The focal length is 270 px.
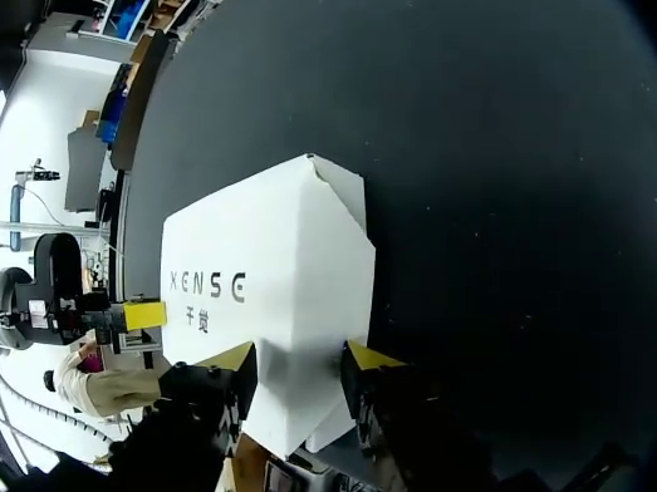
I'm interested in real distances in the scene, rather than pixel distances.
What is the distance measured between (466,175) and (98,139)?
10.765 feet

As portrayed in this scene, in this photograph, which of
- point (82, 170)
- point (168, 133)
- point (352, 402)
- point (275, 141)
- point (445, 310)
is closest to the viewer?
point (352, 402)

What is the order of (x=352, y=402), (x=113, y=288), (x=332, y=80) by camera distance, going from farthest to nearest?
(x=113, y=288), (x=332, y=80), (x=352, y=402)

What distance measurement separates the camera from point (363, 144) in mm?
138

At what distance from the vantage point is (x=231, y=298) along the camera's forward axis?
0.12 meters

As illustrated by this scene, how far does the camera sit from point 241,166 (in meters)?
0.21

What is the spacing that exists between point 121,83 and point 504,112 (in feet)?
11.79

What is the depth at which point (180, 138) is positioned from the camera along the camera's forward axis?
12.83 inches

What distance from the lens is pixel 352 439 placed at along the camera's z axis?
0.409ft

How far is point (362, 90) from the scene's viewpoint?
0.460ft

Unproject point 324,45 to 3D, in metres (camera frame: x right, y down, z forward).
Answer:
(0.002, -0.155, 0.161)

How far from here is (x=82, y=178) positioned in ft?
5.90

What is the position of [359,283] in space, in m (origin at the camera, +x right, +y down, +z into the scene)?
(0.014, 0.016, 0.114)

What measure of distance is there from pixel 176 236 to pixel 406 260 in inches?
6.89

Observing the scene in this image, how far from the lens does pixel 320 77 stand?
0.529 ft

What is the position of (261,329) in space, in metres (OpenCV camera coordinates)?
(-0.028, 0.036, 0.107)

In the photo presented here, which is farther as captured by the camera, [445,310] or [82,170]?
[82,170]

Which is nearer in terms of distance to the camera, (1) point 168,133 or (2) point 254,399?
(2) point 254,399

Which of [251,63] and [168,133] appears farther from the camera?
[168,133]

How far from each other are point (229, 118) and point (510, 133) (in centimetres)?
24.6

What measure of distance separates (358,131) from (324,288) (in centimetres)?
9.2

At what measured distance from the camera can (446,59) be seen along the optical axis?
0.352 ft

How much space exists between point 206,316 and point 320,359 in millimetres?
80
